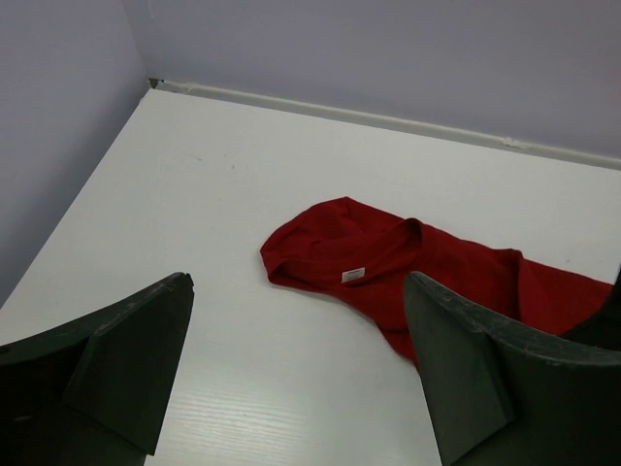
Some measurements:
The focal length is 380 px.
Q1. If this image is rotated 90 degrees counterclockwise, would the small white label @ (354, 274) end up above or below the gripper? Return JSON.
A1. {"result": "above"}

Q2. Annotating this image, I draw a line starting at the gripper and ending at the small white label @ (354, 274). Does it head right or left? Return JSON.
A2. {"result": "right"}

